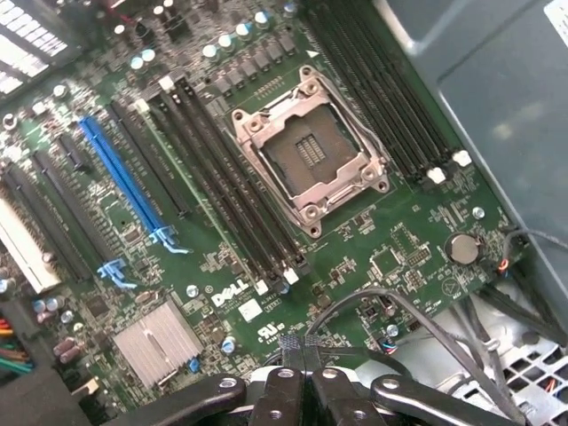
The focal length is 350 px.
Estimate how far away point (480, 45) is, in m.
0.179
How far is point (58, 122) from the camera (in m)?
0.239
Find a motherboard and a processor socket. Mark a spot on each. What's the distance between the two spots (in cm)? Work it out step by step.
Motherboard: pixel (243, 163), depth: about 23.9 cm
Processor socket: pixel (316, 157), depth: about 23.9 cm
Difference across the image: about 5.0 cm
Depth difference = 23.9 - 23.9 = 0.0 cm
Distance = sqrt(difference across the image^2 + depth difference^2) = sqrt(5.0^2 + 0.0^2) = 5.0 cm
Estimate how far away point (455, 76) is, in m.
0.211
